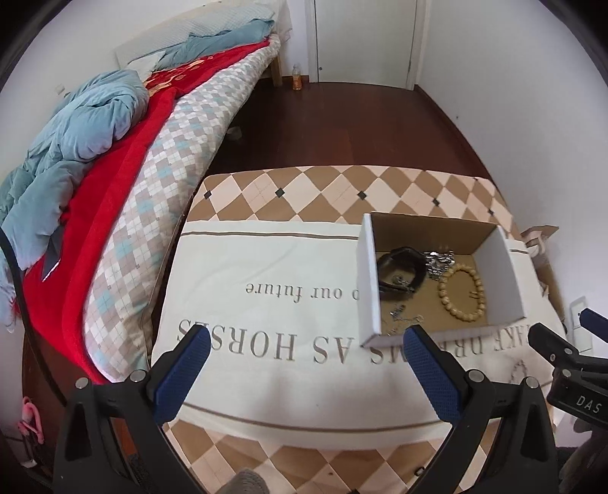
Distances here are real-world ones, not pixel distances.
The estimated distance from the spot at (281, 205) to the spot at (418, 106) is 179 cm.
The spot at (320, 91) sits 150 cm from the camera.
In this image, the depth of the spot at (281, 205) is roughly 33 cm.
Seen from the camera, the spot at (421, 98) lies at a depth of 148 cm.
From where the picture was taken, the spot at (427, 165) is about 103 cm away.
In the depth comparison of the spot at (418, 106) and the spot at (368, 405), the closer one is the spot at (368, 405).
The camera is separated from the spot at (351, 72) by 152 cm.
